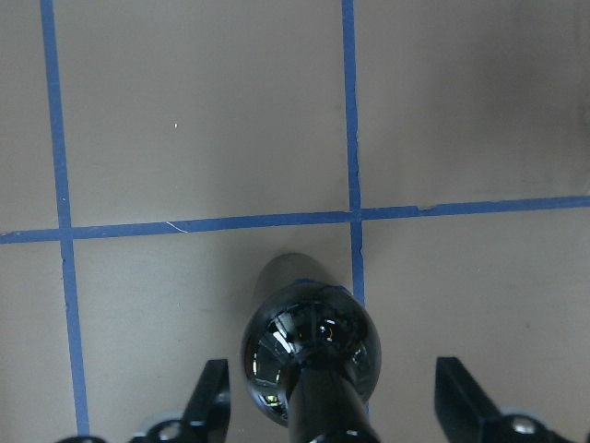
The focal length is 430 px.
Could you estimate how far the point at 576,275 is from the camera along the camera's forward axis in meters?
0.39

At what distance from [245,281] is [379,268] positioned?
11.6cm

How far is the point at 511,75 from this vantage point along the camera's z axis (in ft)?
1.21

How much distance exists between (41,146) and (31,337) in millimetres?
159

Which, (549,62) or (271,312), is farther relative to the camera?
(549,62)

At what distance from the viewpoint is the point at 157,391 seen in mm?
371

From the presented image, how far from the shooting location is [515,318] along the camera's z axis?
38.8 centimetres

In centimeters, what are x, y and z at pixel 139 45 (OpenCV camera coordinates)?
(-13.1, -14.1, 34.6)

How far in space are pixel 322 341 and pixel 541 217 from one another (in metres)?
0.28

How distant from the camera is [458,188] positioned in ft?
1.23

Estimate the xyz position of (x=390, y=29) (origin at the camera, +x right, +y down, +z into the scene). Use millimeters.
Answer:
(73, -159, 359)

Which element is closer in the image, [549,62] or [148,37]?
[148,37]

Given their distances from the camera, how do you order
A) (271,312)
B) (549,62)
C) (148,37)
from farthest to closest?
(549,62)
(148,37)
(271,312)

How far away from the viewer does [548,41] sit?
369 millimetres

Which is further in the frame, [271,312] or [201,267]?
[201,267]

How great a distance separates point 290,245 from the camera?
1.209ft

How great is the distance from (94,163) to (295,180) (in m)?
0.17

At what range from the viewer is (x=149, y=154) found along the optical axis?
1.164 feet

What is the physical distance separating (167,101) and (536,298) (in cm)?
36.4

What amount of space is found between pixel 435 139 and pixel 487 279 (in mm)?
132

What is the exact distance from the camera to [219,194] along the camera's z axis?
0.36 metres

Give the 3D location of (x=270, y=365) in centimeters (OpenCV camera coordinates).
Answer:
(-1.5, 6.8, 20.4)

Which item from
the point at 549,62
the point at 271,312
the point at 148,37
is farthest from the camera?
the point at 549,62
